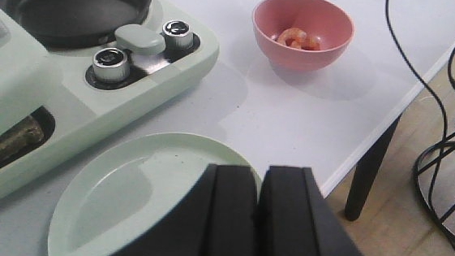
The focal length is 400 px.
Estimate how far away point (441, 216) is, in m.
1.344
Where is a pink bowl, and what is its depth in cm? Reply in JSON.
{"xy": [321, 19], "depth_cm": 57.0}
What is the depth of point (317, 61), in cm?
49.0
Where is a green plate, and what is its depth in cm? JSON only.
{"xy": [130, 186], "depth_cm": 38.1}
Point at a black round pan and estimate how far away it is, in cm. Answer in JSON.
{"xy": [70, 4], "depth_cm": 49.2}
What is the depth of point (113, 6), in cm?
50.0
